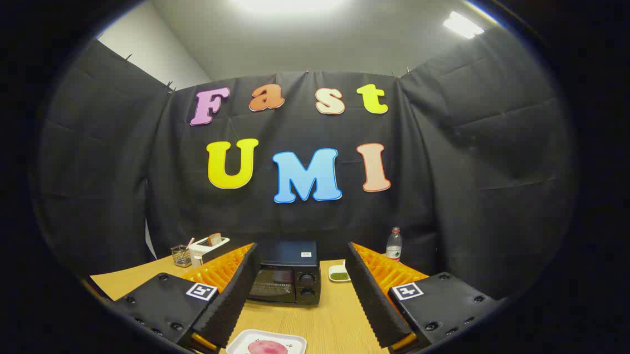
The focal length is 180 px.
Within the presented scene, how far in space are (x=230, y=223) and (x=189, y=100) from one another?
1026 millimetres

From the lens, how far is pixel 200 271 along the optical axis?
3.08 inches

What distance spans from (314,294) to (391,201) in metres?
0.714

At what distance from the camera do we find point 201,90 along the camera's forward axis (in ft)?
3.175

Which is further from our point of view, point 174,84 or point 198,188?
point 174,84

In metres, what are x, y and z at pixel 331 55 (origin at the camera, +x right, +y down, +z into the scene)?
(0.193, -1.484, 1.479)

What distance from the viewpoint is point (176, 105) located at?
91.5cm

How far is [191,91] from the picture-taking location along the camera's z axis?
94.7cm

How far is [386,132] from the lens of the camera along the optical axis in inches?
38.33

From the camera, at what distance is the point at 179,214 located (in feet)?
2.629

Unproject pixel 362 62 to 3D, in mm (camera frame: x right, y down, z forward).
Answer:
(549, -1439, 1523)

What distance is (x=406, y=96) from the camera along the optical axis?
3.275 feet

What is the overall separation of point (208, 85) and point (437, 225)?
1.814 meters

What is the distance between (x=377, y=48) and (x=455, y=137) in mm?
1471

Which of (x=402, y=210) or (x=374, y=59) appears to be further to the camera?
(x=374, y=59)

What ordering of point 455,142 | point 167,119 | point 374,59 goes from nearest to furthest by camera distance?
1. point 455,142
2. point 167,119
3. point 374,59

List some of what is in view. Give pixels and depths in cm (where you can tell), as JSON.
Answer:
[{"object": "small wire basket", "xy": [181, 255]}, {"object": "water bottle", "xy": [394, 244]}, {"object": "white pop-up toaster", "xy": [208, 247]}, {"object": "wooden table", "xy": [330, 324]}, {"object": "black toaster oven", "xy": [286, 273], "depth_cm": 36.7}, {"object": "white tray", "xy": [267, 348]}]

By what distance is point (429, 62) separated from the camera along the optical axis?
0.763m
